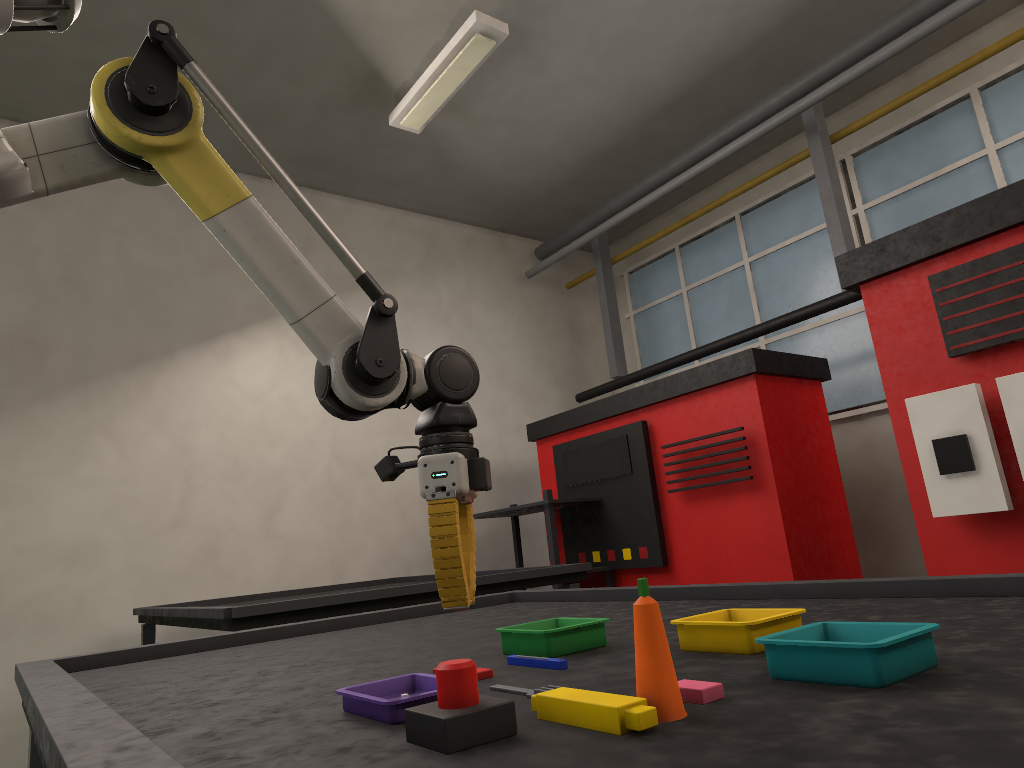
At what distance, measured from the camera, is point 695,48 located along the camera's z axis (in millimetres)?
4987

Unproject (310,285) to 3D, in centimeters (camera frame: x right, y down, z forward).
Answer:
(-21.6, -10.6, 74.7)

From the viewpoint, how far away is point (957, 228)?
3213 mm

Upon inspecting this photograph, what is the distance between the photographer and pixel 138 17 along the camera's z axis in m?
4.21

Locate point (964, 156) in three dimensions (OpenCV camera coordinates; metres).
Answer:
(3.295, -1.656, 5.069)

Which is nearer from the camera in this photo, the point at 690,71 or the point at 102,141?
the point at 102,141

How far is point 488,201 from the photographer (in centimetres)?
683.3

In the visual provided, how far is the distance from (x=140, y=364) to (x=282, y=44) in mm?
2460

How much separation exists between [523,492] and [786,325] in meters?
2.96

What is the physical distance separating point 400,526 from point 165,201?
3.23 m

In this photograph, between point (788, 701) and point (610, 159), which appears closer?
point (788, 701)

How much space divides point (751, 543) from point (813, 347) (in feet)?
7.92

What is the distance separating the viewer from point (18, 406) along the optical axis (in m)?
4.58

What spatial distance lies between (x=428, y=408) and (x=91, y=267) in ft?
17.15

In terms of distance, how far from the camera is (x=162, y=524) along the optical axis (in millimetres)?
4901

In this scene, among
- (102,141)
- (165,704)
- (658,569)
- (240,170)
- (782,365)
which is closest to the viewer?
(102,141)

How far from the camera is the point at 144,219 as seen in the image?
5.35 meters

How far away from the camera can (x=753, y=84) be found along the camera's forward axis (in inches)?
215.05

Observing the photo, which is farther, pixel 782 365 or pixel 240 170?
pixel 240 170

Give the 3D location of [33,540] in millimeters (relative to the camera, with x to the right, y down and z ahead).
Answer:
(-3057, 1000, 4448)

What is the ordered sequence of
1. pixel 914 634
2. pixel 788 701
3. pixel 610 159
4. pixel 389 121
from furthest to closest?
1. pixel 610 159
2. pixel 389 121
3. pixel 914 634
4. pixel 788 701

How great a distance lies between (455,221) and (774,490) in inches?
172.38

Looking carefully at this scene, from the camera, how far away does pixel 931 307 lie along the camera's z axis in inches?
131.13
